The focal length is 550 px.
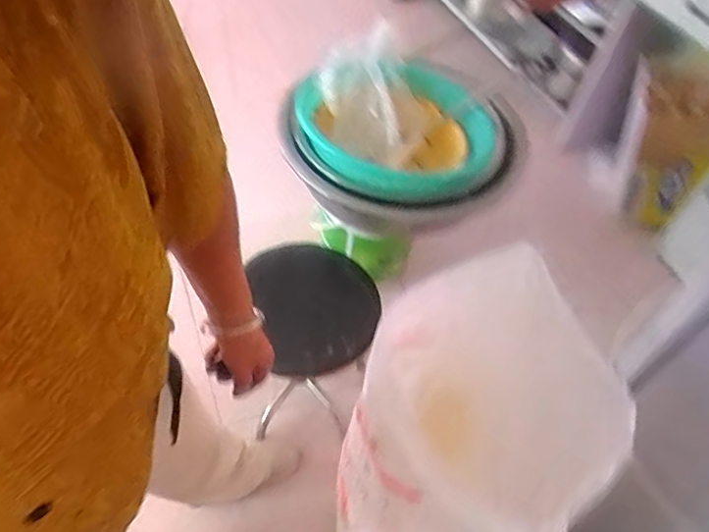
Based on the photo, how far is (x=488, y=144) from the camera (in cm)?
130.2

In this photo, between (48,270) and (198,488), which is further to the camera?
(198,488)

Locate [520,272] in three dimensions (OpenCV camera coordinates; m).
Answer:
(0.215, 0.008, 0.734)

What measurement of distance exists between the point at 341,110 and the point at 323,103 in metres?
0.066

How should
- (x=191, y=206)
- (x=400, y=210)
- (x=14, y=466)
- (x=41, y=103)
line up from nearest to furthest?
(x=41, y=103) → (x=14, y=466) → (x=191, y=206) → (x=400, y=210)

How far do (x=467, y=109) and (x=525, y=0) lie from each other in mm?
960

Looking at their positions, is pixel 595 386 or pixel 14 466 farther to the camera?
pixel 595 386

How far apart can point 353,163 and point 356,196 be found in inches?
2.65

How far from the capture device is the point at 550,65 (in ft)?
6.907

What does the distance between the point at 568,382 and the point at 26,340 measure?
0.654 m

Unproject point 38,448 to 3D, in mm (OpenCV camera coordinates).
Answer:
(-145, 84, 243)

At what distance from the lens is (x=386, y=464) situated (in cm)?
68.6

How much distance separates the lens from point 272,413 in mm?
1313

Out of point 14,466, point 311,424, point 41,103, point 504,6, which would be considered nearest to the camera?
point 41,103

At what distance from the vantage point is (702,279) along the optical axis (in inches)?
58.37

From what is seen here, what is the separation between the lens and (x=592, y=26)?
185.9 cm

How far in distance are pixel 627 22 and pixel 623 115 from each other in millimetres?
258

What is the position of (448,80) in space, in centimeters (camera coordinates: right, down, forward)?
(21.7, -42.9, 129.7)

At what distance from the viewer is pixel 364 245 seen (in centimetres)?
158.2

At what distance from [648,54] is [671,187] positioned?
0.412 metres

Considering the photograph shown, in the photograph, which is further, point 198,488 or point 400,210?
point 400,210

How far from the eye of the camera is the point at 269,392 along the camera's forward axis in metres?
1.304

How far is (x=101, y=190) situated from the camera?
0.251m
